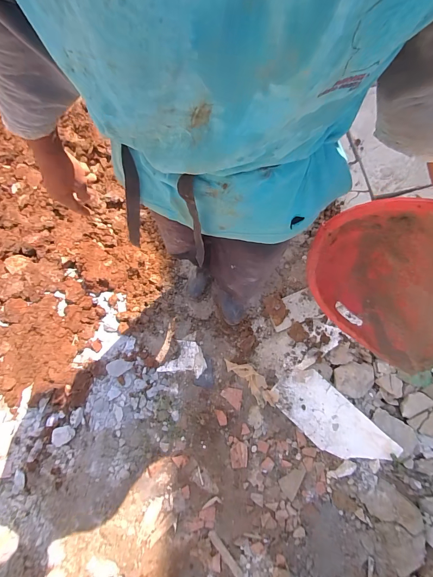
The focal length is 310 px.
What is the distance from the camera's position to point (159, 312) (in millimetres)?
1208

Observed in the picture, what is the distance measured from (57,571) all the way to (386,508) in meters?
1.004

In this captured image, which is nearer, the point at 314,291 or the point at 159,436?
the point at 314,291

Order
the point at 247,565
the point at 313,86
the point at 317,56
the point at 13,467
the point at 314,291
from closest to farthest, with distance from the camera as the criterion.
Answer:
the point at 317,56 < the point at 313,86 < the point at 314,291 < the point at 247,565 < the point at 13,467

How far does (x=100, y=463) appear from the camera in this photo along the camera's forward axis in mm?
1040

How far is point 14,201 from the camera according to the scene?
4.370 ft

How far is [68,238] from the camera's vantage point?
1295mm

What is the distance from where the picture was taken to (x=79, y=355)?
1.155 meters

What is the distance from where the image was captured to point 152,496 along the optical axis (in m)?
1.020

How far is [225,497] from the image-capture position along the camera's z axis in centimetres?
101.8

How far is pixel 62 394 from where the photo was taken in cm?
110.2

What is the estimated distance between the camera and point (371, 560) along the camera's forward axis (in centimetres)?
91.9

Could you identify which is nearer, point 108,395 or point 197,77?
point 197,77

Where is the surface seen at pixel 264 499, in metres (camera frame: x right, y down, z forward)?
(0.156, 0.677, 1.007)

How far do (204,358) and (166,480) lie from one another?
1.354 ft

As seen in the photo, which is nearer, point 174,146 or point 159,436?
point 174,146

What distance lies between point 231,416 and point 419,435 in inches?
23.87

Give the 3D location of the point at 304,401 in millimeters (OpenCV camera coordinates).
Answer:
(310, 396, 1099)

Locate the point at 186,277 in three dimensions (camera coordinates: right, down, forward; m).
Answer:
(-0.121, -0.042, 1.238)

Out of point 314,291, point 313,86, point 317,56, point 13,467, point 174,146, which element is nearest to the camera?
point 317,56

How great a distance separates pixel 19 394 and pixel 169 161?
115.3 centimetres

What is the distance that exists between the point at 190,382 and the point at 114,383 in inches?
10.79

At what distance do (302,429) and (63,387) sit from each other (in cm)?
84.9
